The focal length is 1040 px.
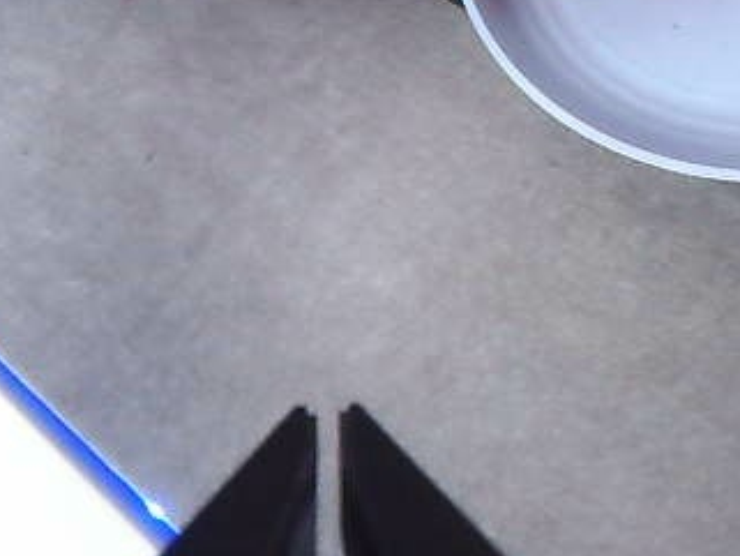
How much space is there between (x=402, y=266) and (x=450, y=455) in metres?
0.064

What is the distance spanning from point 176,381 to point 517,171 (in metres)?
0.142

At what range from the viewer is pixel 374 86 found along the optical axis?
1.209 ft

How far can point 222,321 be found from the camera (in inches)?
14.69

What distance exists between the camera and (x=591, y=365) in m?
0.328

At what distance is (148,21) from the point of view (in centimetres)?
40.7

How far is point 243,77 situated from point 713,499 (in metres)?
0.216

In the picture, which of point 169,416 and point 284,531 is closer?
point 284,531

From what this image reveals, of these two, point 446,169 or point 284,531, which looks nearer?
point 284,531

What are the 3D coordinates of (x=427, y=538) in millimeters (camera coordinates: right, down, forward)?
(5, 22, 90)

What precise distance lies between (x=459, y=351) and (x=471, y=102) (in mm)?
85

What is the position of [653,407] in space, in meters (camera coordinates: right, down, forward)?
(0.084, 0.038, 0.320)

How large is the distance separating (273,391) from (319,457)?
258 millimetres

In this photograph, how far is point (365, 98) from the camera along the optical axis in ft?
1.210

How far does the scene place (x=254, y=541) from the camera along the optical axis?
0.089 m

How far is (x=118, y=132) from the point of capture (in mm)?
402

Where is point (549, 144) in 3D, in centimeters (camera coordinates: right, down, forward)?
(5.9, -4.4, 34.4)

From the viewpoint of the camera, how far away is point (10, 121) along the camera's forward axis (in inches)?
16.65

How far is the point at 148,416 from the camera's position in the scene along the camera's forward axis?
1.236 ft

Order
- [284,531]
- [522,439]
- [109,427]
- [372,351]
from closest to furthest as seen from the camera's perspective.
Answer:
1. [284,531]
2. [522,439]
3. [372,351]
4. [109,427]

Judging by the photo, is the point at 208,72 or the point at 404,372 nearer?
the point at 404,372

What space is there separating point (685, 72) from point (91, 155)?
0.225m

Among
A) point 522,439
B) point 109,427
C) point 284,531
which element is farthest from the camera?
point 109,427
